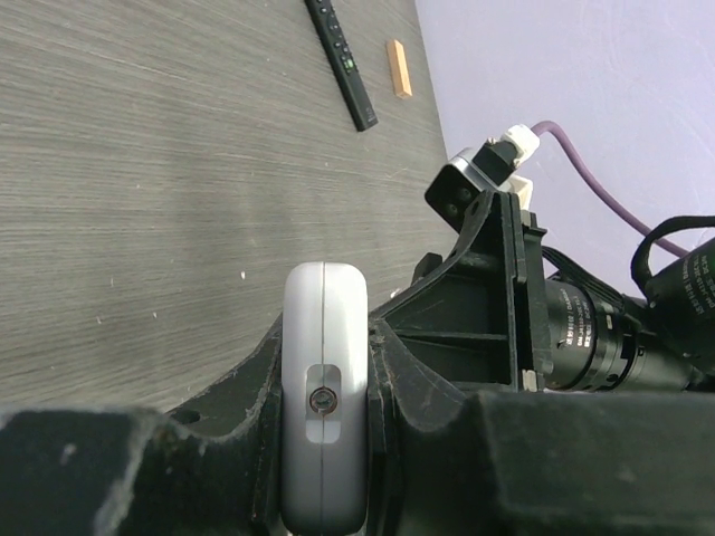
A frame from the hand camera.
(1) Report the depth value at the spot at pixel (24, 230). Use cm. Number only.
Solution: 22.7
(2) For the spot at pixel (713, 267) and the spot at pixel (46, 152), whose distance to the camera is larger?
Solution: spot at pixel (46, 152)
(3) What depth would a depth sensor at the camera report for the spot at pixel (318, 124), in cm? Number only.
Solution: 47.7
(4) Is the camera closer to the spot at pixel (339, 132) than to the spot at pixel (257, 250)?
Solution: No
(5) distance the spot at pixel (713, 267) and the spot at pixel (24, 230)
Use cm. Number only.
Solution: 31.5
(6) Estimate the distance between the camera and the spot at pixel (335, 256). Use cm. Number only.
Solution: 45.8
